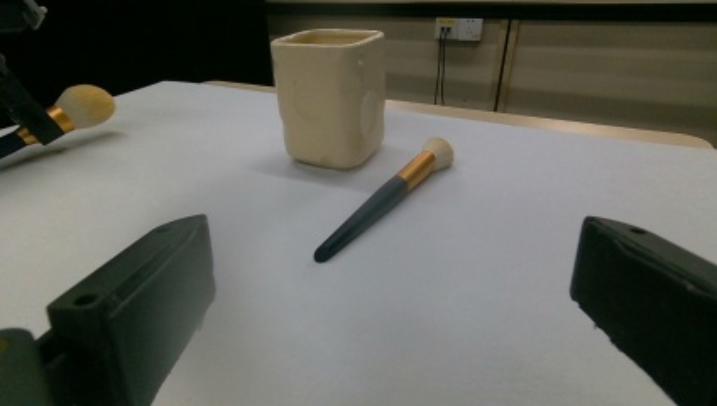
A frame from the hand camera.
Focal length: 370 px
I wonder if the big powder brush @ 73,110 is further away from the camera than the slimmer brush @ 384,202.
yes
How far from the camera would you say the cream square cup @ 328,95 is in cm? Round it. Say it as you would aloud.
thirty centimetres
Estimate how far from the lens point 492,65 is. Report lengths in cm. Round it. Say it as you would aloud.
one hundred forty-one centimetres
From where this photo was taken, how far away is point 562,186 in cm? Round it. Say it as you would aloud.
thirty centimetres
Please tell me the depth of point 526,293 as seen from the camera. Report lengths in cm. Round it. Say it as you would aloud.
twenty-one centimetres
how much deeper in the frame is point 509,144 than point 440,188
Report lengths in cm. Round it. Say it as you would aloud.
six centimetres
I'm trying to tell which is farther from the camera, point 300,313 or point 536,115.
point 536,115
